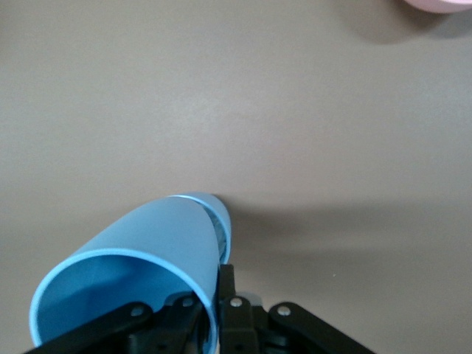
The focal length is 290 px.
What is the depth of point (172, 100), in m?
0.323
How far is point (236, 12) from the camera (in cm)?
31.2
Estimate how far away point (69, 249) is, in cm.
34.3
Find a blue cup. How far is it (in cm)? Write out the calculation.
Pixel: (164, 250)
Edge pixels: (56, 266), (217, 273)
Size in the image = √((217 - 56)² + (273 - 266)²) = 161 px
Physical size ≈ 6.9 cm
Distance = focal length · physical size / size in the image = 290 · 6.9 / 161 = 12.4 cm
